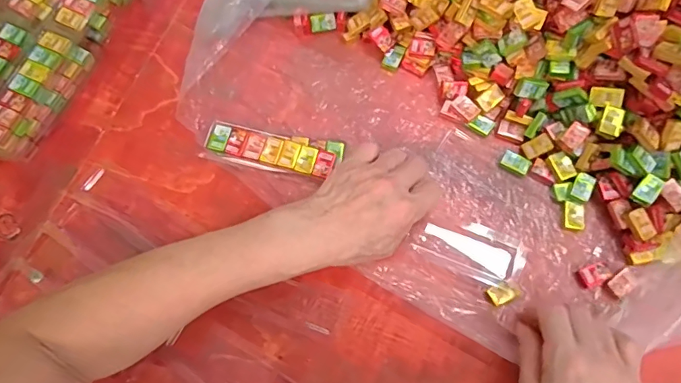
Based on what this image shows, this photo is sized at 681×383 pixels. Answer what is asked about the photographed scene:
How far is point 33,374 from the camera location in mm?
287

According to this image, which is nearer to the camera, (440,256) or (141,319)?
(141,319)

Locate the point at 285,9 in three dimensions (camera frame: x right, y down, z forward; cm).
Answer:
(-5.9, -19.5, 50.2)

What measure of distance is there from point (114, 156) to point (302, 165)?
0.19 metres

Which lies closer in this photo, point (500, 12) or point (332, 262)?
point (332, 262)

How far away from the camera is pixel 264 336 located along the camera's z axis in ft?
1.33

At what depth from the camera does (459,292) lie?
40.3 cm

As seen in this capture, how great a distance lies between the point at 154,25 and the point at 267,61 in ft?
0.44

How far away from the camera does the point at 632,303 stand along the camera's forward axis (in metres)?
0.39

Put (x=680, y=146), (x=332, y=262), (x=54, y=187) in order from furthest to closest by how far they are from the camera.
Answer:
(x=54, y=187) > (x=680, y=146) > (x=332, y=262)

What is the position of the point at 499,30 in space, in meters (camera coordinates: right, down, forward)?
(0.144, -0.146, 0.423)

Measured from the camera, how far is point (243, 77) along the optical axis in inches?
18.94

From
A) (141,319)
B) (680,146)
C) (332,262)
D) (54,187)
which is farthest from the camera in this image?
(54,187)

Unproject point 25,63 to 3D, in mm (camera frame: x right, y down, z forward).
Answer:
(-302, -123, 449)

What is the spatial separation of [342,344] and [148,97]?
12.18 inches

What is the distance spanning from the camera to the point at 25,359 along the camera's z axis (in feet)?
0.96

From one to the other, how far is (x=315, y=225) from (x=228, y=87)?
7.95 inches

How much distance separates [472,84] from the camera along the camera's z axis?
0.46 metres

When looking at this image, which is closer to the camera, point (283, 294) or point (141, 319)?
point (141, 319)

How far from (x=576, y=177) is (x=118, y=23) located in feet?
1.60

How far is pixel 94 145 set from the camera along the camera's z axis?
0.46m

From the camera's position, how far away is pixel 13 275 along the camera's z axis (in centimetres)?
42.6

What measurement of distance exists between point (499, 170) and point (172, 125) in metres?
0.32
